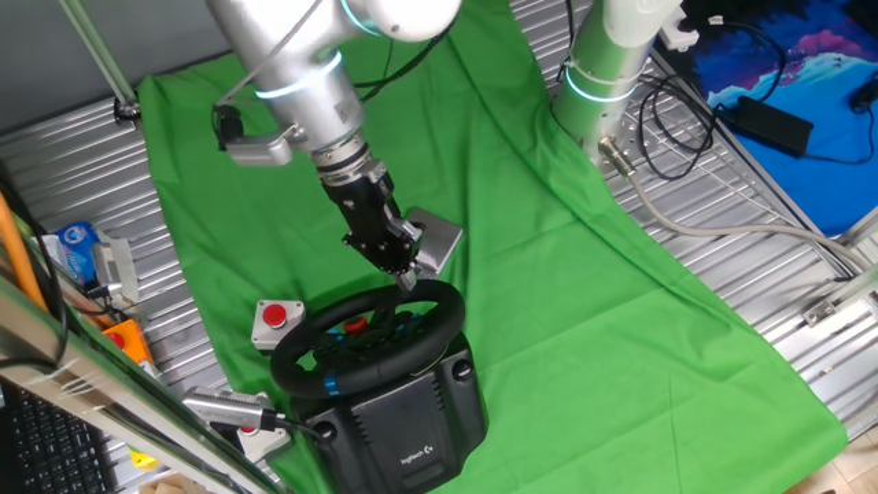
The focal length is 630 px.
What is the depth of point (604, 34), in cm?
96.0
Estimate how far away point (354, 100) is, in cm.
69.9
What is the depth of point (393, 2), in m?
0.553
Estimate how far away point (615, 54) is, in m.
0.983
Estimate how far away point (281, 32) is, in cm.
62.0
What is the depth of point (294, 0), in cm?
61.0
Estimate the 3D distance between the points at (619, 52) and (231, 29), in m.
0.608
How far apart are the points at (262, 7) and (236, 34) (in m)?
0.041
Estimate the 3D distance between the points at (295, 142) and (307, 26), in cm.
12.6
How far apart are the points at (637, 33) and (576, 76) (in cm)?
13.9
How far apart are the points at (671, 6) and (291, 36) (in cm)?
57.0
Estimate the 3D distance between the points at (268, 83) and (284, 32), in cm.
5.7
